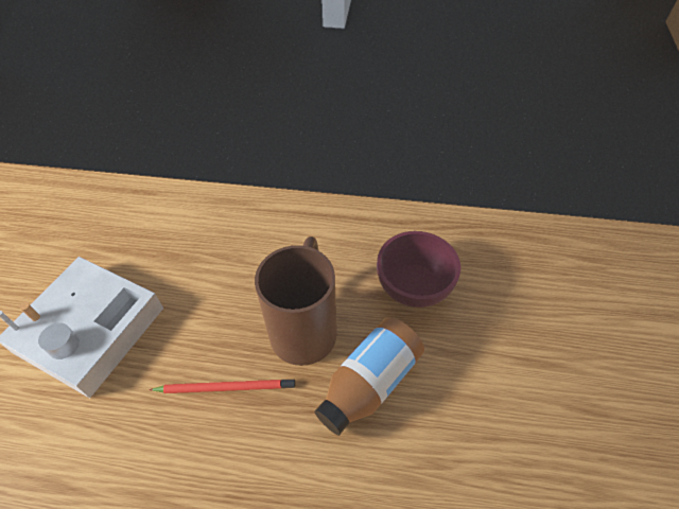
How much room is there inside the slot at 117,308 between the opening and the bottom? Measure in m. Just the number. 0.021
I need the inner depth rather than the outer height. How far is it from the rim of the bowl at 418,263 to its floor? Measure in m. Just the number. 0.036
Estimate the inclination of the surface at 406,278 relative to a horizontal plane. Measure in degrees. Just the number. 0
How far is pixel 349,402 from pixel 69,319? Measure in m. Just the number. 0.289
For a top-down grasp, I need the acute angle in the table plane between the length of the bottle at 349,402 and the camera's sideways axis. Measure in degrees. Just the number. 49
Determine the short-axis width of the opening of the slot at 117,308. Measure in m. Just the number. 0.023
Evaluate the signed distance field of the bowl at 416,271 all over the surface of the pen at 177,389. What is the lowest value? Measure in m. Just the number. 0.127
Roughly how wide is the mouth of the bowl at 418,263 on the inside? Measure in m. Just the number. 0.078
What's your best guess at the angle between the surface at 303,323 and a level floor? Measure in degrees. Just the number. 90
